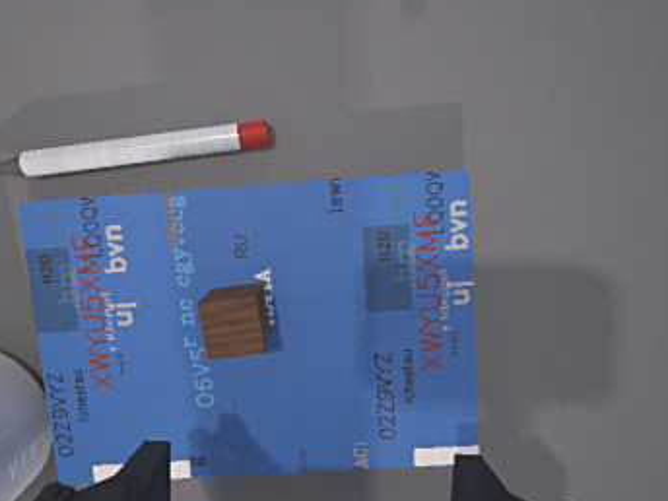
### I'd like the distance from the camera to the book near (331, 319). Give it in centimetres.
19.0

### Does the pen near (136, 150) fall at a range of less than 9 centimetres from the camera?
no

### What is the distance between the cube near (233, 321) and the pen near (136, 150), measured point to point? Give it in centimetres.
7.8

